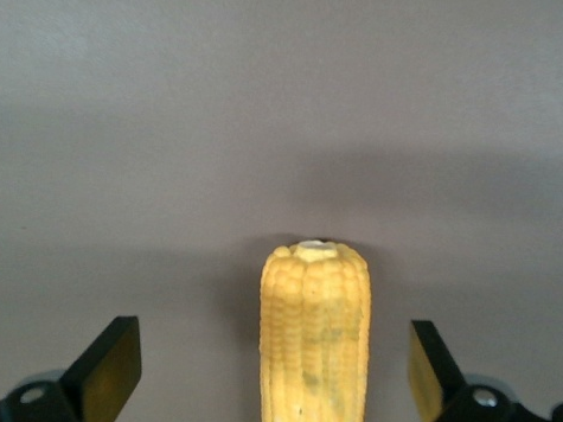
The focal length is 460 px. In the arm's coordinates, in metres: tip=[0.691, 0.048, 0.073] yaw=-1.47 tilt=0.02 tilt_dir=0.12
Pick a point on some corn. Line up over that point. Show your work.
Corn: pixel (314, 280)
Spot straight below the gripper: (283, 291)
Gap right in the image ~ 0.014 m
Gap up in the image ~ 0.006 m
Image right, in the arm's axes = (cos(yaw), sin(yaw)) = (cos(-1.47), sin(-1.47)) = (0.101, -0.995)
Image up, in the arm's axes = (-sin(yaw), cos(yaw)) = (0.995, 0.101)
Move = gap right * image right + gap up * image up = 0.014 * (0.101, -0.995) + 0.006 * (0.995, 0.101) = (0.007, -0.013) m
Target = tip + move = (0.691, 0.048) + (0.007, -0.013) = (0.698, 0.035) m
Length of the move = sqrt(0.007**2 + (-0.013)**2) = 0.015 m
Lined up already (within 0.02 m)? 0.015 < 0.02, so yes
